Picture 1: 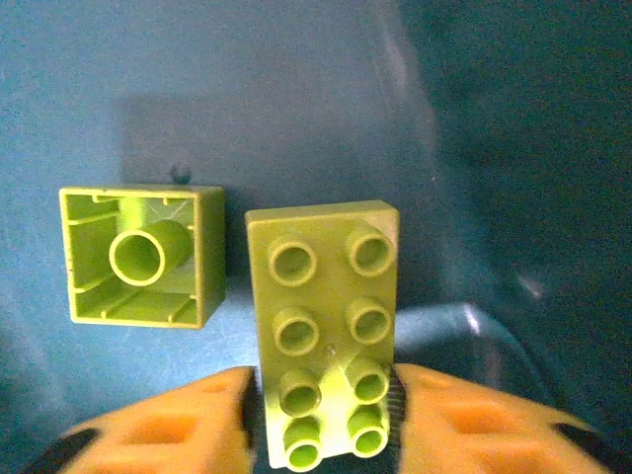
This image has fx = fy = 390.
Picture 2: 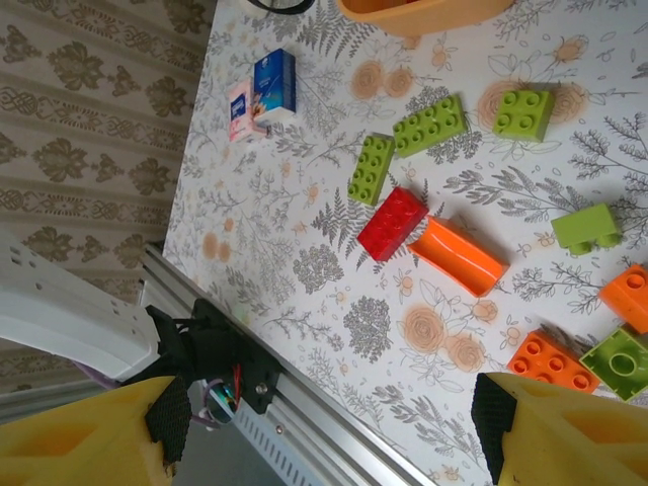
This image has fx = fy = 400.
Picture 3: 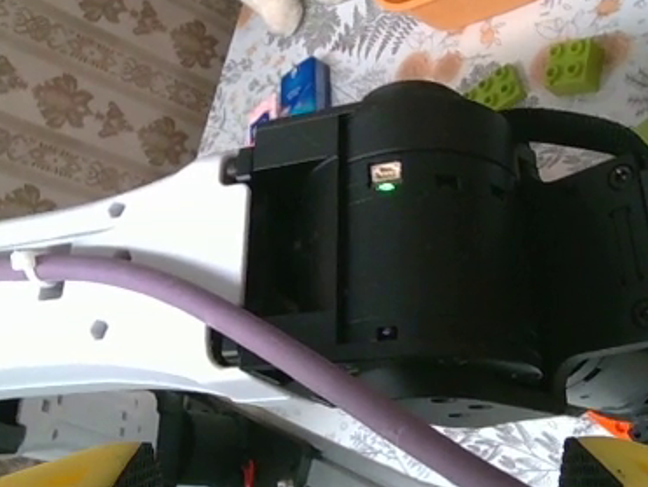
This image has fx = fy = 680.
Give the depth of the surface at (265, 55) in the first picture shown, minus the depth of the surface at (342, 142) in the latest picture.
-6.7 cm
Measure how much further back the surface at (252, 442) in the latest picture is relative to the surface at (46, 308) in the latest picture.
42.5 cm
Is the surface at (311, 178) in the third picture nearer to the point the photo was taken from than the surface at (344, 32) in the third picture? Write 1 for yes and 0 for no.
1
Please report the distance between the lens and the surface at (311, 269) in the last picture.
16.0 cm
